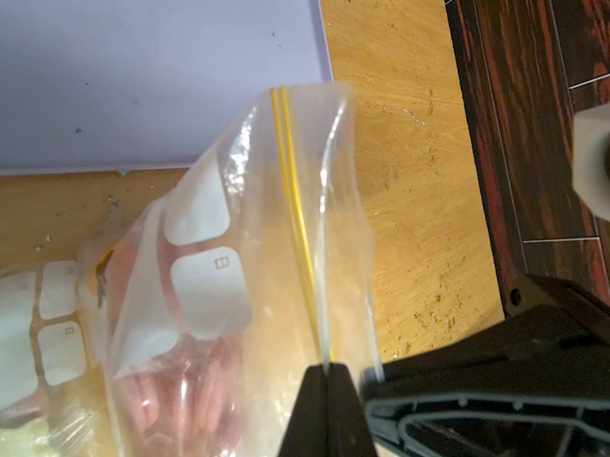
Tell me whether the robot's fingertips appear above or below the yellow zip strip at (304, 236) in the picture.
Below.
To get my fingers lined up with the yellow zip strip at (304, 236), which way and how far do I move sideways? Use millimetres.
4 mm left.
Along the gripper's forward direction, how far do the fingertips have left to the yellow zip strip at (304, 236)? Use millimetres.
~5 mm.
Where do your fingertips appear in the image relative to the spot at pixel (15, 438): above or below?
Above.
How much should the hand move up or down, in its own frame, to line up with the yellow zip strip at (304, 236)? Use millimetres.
44 mm up.
